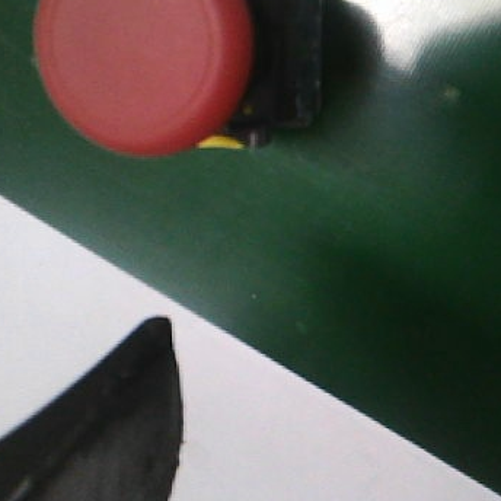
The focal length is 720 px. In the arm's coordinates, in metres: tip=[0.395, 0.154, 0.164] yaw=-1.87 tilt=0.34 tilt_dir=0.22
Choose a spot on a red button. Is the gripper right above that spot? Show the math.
Red button: at (141, 25)
Where the gripper would land: (413, 268)
Error right in the picture ≈ -0.025 m
Error up in the picture ≈ 0.053 m
Picture right, in the arm's axes = (cos(yaw), sin(yaw)) = (cos(-1.87), sin(-1.87)) = (-0.295, -0.956)
Picture up, in the arm's axes = (-sin(yaw), cos(yaw)) = (0.956, -0.295)
Move = error right × picture right + error up × picture up = -0.025 × (-0.295, -0.956) + 0.053 × (0.956, -0.295) = (0.058, 0.008) m
Target = tip + move = (0.395, 0.154) + (0.058, 0.008) = (0.453, 0.162) m
Length of the move = √(0.058² + 0.008²) = 0.059 m
Lined up (within 0.02 m)? 0.059 ≥ 0.02, so no
